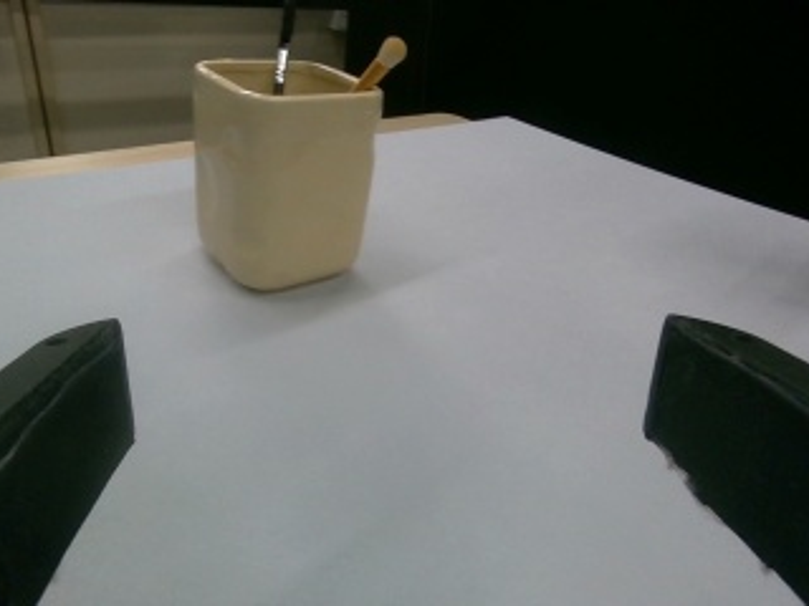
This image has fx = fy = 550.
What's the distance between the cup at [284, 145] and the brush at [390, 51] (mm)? It's about 73mm.
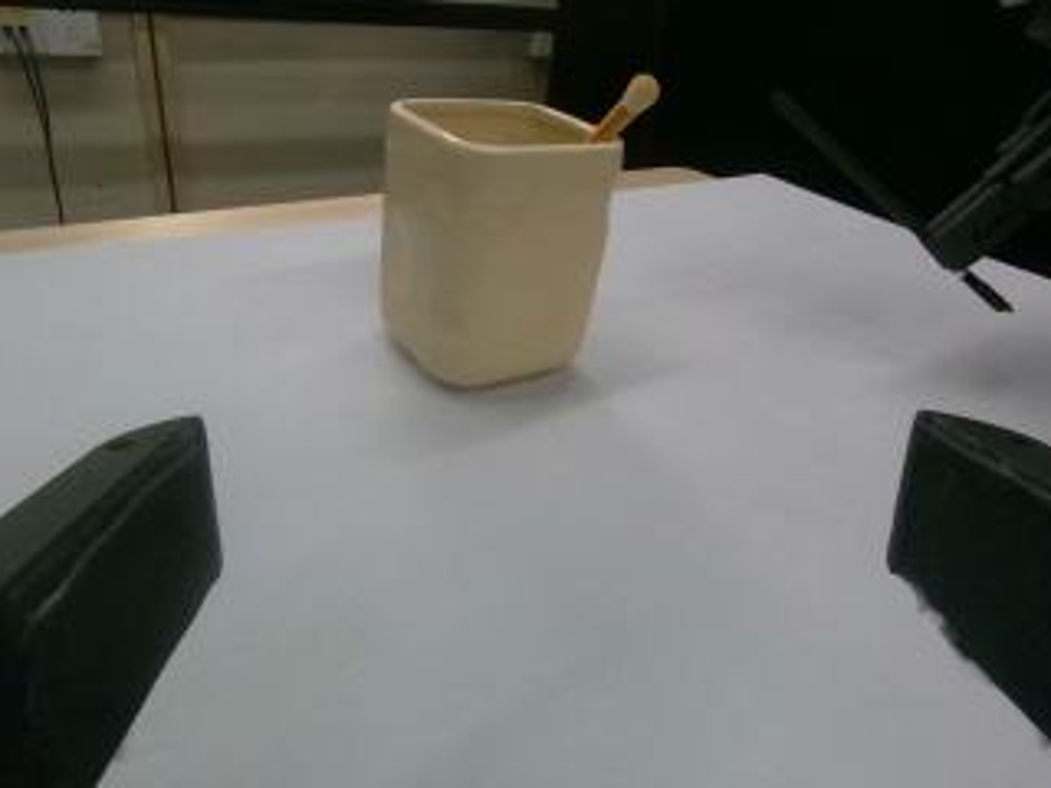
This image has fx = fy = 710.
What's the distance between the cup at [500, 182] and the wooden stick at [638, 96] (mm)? It's about 69mm.
